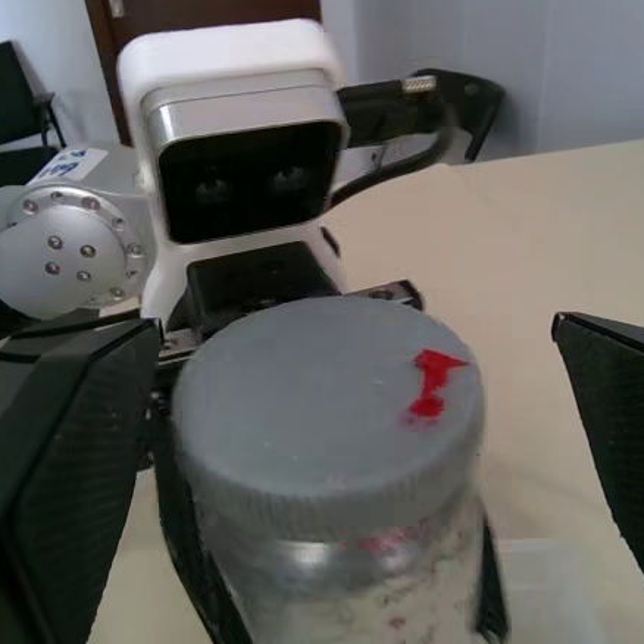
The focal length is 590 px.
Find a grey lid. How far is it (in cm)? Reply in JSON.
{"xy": [302, 446], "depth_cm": 7.2}
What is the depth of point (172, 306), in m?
0.162
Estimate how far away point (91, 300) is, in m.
0.237
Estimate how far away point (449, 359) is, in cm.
8.4
